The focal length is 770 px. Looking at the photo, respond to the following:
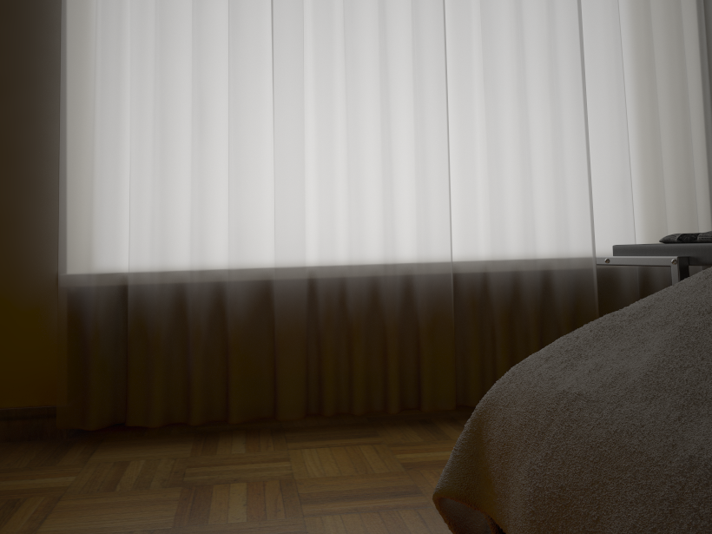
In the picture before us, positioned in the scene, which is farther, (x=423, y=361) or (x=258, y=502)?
(x=423, y=361)

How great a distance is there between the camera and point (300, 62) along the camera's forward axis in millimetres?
2272

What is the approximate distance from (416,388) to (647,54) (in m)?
1.30

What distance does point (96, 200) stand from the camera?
218cm

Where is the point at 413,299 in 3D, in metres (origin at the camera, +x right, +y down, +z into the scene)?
(0.18, 0.10, 2.37)

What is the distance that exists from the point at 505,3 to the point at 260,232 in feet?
3.50

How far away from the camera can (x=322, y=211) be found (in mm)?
2301

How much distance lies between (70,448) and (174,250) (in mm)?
610

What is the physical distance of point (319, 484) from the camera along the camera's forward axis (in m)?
1.80

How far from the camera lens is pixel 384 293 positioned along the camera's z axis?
233 centimetres

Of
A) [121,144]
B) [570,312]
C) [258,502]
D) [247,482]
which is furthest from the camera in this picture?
[570,312]

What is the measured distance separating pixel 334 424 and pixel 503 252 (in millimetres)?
733

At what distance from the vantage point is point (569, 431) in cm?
83

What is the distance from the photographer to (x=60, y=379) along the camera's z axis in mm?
2213

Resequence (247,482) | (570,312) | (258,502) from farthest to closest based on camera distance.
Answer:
1. (570,312)
2. (247,482)
3. (258,502)

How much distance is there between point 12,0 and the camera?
224 centimetres

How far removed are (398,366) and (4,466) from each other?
109cm

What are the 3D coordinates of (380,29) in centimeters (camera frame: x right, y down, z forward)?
(8, -73, 229)

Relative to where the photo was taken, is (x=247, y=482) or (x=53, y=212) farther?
(x=53, y=212)

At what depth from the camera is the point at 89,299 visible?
219 centimetres

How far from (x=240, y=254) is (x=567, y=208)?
3.35 feet

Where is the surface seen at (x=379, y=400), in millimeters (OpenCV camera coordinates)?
(71, 397, 2357)

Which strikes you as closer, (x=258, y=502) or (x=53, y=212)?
(x=258, y=502)
